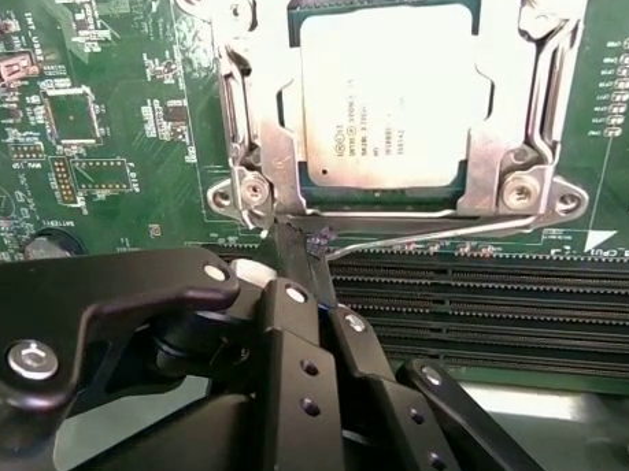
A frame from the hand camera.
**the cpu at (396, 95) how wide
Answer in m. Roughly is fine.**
0.04

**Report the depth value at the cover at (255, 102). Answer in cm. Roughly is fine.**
14

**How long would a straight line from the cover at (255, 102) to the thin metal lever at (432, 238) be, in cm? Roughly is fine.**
6

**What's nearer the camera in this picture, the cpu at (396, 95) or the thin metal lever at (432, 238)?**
cpu

